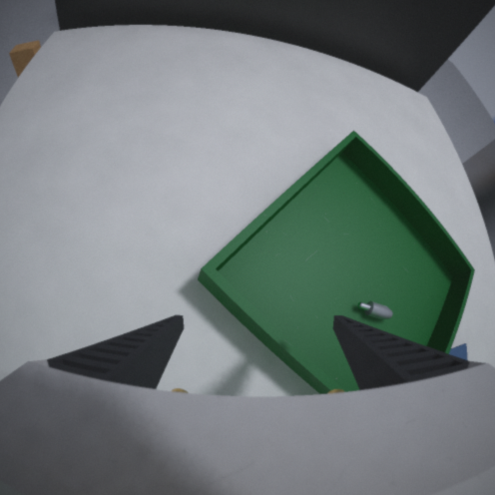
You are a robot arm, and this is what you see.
The end effector points straight at the tray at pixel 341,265 after shifting 0.070 meters right and 0.011 meters up.
Judging by the wrist camera, the tool tip reaches alignment with the spot at pixel 445,168 by moving up.
Aligning the claw with the spot at pixel 320,180 in the tool frame takes 0.058 meters right and 0.086 meters up.
The plug is located 0.119 meters from the end effector's fingertips.
I need to move sideways to line up with the spot at pixel 232,262, and the move is 0.019 meters left.
Relative to the jaws, the side-to-side position of the spot at pixel 445,168 is 0.288 meters right.
The tray lies ahead of the gripper tips, along the gripper axis, by 0.092 meters.
